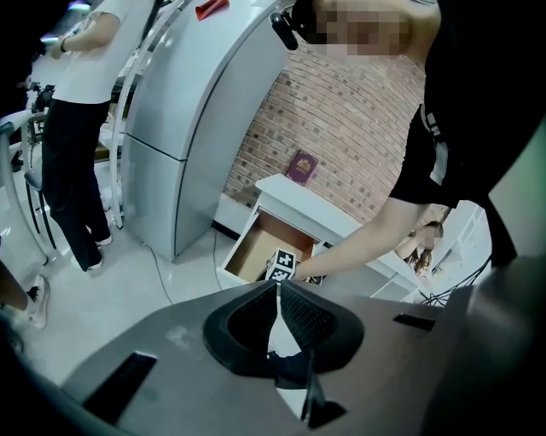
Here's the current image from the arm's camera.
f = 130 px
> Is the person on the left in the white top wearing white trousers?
No, their trousers are black.
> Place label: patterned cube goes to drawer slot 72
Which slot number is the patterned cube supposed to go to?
Drawer slot 72
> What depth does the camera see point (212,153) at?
about 60.5 centimeters
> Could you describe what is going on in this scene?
A person in dark clothes leans over and reaches toward an open drawer, where there is a black-and-white patterned cube. Behind them is a brick-patterned wall beside a tall, pale, fridge-like unit, and other people are on the left. Dark gripper jaws are in the foreground.
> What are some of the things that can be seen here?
People, a fridge-like cabinet, a brick-patterned wall, an open drawer, a patterned cube, gripper jaws
